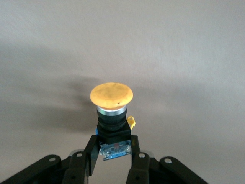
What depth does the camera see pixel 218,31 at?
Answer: approximately 21.3 cm
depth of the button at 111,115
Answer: approximately 12.8 cm
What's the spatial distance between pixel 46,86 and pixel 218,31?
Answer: approximately 25.4 cm
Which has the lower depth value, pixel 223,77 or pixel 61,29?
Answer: pixel 61,29
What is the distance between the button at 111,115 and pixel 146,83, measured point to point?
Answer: approximately 10.2 cm
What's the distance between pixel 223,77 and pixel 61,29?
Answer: approximately 24.5 cm
